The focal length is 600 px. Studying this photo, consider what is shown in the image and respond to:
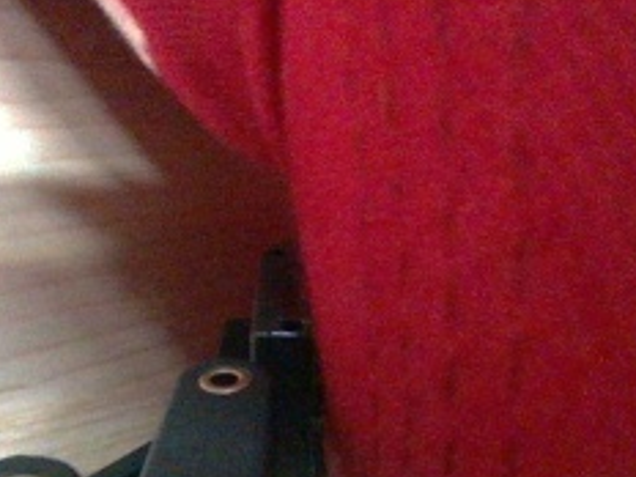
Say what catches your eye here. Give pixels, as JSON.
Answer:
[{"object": "red fabric", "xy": [588, 280]}]

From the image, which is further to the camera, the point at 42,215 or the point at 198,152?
the point at 198,152

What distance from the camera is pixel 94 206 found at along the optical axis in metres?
0.118

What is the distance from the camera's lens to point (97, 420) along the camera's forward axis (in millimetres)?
100

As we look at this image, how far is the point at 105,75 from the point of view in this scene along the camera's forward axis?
0.442 ft

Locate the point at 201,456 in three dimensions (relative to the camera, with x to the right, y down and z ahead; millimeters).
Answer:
(-13, 24, 65)

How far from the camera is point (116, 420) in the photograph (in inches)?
4.01

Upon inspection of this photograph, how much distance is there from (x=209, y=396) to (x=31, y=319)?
0.045 m

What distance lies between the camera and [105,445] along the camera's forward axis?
9.9 cm

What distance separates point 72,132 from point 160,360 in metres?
0.051

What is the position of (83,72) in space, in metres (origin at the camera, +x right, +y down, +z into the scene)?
(-0.052, -0.037, 0.131)

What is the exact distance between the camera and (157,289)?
0.119m

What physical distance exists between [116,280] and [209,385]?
0.047 metres

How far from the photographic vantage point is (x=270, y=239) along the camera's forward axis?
145mm

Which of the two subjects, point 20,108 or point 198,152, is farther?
point 198,152

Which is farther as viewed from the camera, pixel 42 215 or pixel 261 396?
pixel 42 215

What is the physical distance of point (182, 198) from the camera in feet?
0.437

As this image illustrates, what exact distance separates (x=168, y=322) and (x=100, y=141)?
0.042 meters
